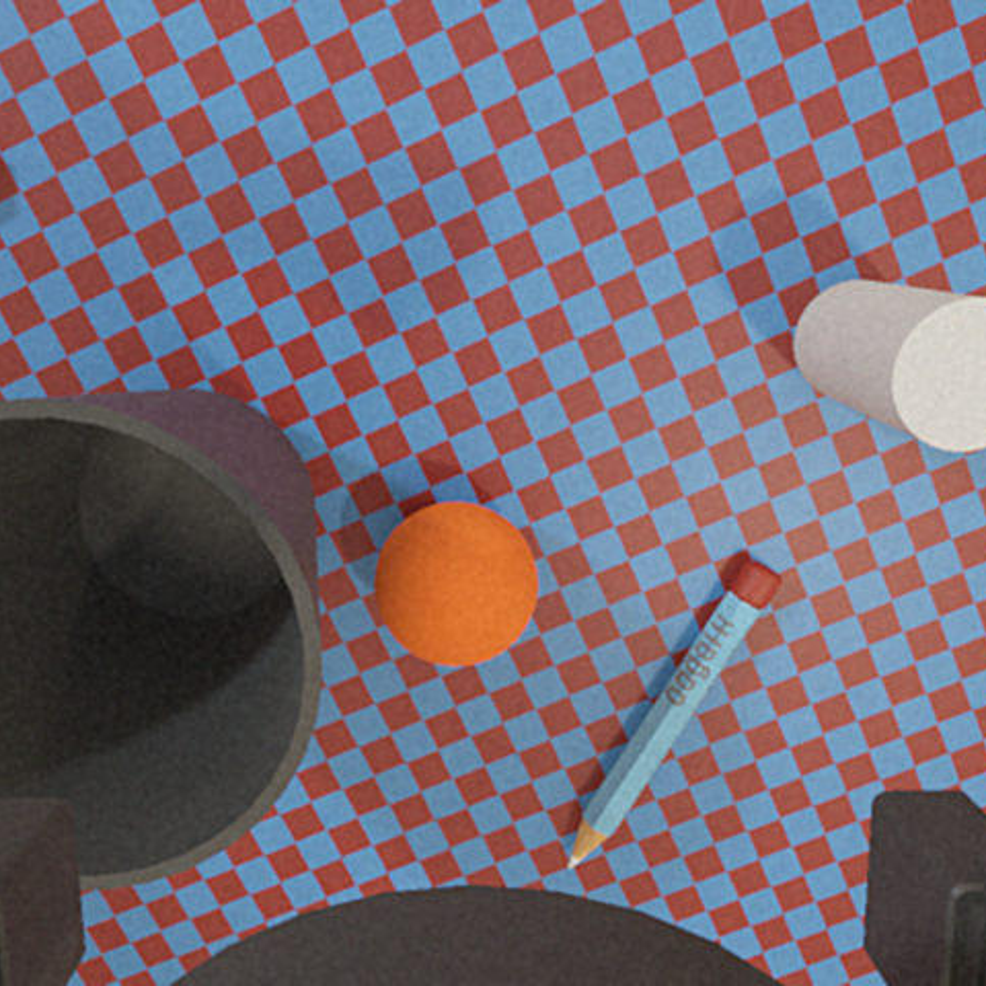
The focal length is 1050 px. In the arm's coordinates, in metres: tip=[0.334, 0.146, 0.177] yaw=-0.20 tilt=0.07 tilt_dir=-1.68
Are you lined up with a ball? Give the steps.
Ball: at (457, 584)
Where the gripper would land: (461, 540)
Offset right in the picture ≈ -0.001 m
Offset up in the picture ≈ -0.009 m
Picture right, in the arm's axes = (cos(yaw), sin(yaw)) = (cos(-0.20), sin(-0.20)) = (0.980, -0.199)
Picture up, in the arm's axes = (-sin(yaw), cos(yaw)) = (0.199, 0.980)
Move = offset right × picture right + offset up × picture up = -0.001 × (0.980, -0.199) + (-0.009) × (0.199, 0.980) = (-0.003, -0.009) m
New position = tip + move = (0.334, 0.146) + (-0.003, -0.009) = (0.331, 0.137) m
Length of the move = √((-0.003)² + (-0.009)²) = 0.009 m
Lined up (within 0.02 m)? 0.009 < 0.02, so yes
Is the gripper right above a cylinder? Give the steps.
Cylinder: at (925, 360)
Where the gripper would land: (461, 540)
Offset right in the picture ≈ 0.088 m
Offset up in the picture ≈ 0.042 m
Picture right, in the arm's axes = (cos(yaw), sin(yaw)) = (cos(-0.20), sin(-0.20)) = (0.980, -0.199)
Picture up, in the arm's axes = (-sin(yaw), cos(yaw)) = (0.199, 0.980)
Move = offset right × picture right + offset up × picture up = 0.088 × (0.980, -0.199) + 0.042 × (0.199, 0.980) = (0.095, 0.024) m
New position = tip + move = (0.334, 0.146) + (0.095, 0.024) = (0.429, 0.170) m
Length of the move = √(0.095² + 0.024²) = 0.098 m
Lined up (within 0.02 m)? 0.098 ≥ 0.02, so no
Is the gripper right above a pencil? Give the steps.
Pencil: at (676, 705)
Where the gripper would land: (461, 540)
Offset right in the picture ≈ 0.056 m
Offset up in the picture ≈ -0.054 m
Picture right, in the arm's axes = (cos(yaw), sin(yaw)) = (cos(-0.20), sin(-0.20)) = (0.980, -0.199)
Picture up, in the arm's axes = (-sin(yaw), cos(yaw)) = (0.199, 0.980)
Move = offset right × picture right + offset up × picture up = 0.056 × (0.980, -0.199) + (-0.054) × (0.199, 0.980) = (0.044, -0.064) m
New position = tip + move = (0.334, 0.146) + (0.044, -0.064) = (0.378, 0.082) m
Length of the move = √(0.044² + (-0.064)²) = 0.078 m
Lined up (within 0.02 m)? 0.078 ≥ 0.02, so no
